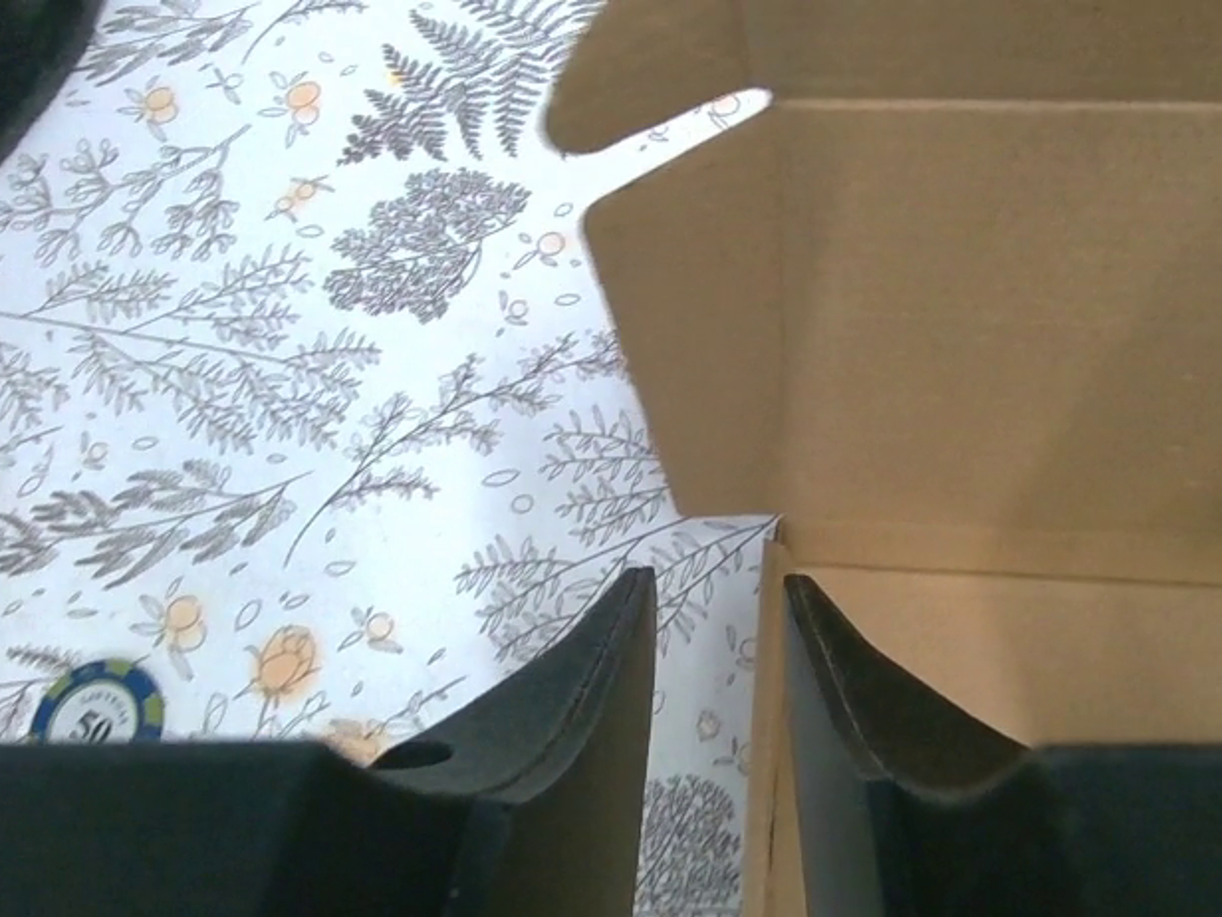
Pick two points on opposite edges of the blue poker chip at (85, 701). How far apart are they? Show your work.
Real size ~ 3.8 cm
Edge pixels: (42, 701), (163, 701)
Size in pixels = 163 - 42 = 121 px
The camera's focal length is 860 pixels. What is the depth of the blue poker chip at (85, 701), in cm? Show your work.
Distance = focal length * real size / size in pixels = 860 * 3.8 / 121 = 27.0 cm
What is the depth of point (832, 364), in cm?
15.2
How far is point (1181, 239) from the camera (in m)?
0.12
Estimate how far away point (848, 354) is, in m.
0.15
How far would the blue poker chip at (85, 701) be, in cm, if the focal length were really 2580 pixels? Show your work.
Distance = focal length * real size / size in pixels = 2580 * 3.8 / 121 = 81.0 cm
